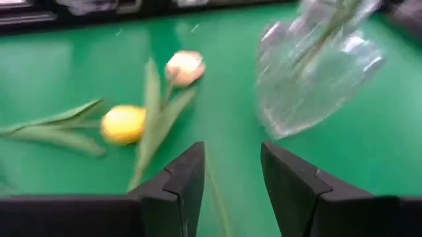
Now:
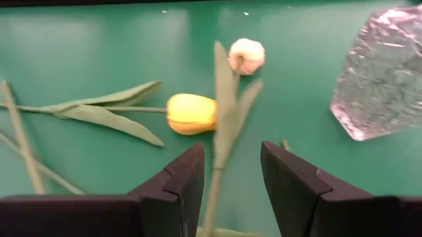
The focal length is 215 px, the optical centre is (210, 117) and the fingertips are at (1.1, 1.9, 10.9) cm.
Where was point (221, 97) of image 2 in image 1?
[149, 108]
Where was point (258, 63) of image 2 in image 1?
[195, 75]
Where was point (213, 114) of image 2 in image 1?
[142, 123]
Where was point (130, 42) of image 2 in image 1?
[88, 64]
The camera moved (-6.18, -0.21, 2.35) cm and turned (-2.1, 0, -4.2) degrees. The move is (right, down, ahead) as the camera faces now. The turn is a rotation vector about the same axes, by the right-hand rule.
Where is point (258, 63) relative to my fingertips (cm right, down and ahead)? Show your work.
Match in image 1: (195, 75)
Lens distortion: small
Without the rotation = (195, 75) rotated by (2.1, 0, 4.2) degrees = (198, 66)
Disparity in x = 198 - 258 = -60 px
Pixels from centre = 198 - 210 = -12 px
Depth = (focal length * move right - pixels from centre * move ahead) / disparity = (215 * (-6.18) - (-12) * 2.35) / (-60) = (-1328.7 - (-28.2)) / (-60) = -1300.5 / (-60) = 21.7 cm
Right of the camera = (x - centre x) * depth / focal length = (258 - 210) * 21.7 / 215 = 4.8 cm
Down from the camera = (y - centre y) * depth / focal length = (63 - 117) * 21.7 / 215 = -5.5 cm
Offset = (right, down, depth) - fingertips = (4.8, -5.5, 21.7) - (1.1, 1.9, 10.9) = (3.7, -7.4, 10.8) cm
Would the fingertips close on that exact spot? no
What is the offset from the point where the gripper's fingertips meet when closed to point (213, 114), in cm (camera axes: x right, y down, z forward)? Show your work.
Match in image 1: (142, 123)
Lens distortion: small
Without the rotation = (142, 123) rotated by (2.1, 0, 4.2) degrees = (142, 110)
Disparity in x = 142 - 213 = -71 px
Pixels from centre = 142 - 210 = -68 px
Depth = (focal length * move right - pixels from centre * move ahead) / disparity = (215 * (-6.18) - (-68) * 2.35) / (-71) = (-1328.7 - (-159.8)) / (-71) = -1168.9 / (-71) = 16.5 cm
Right of the camera = (x - centre x) * depth / focal length = (213 - 210) * 16.5 / 215 = 0.2 cm
Down from the camera = (y - centre y) * depth / focal length = (114 - 117) * 16.5 / 215 = -0.2 cm
Offset = (right, down, depth) - fingertips = (0.2, -0.2, 16.5) - (1.1, 1.9, 10.9) = (-0.9, -2.1, 5.6) cm
Would the fingertips close on that exact spot? no
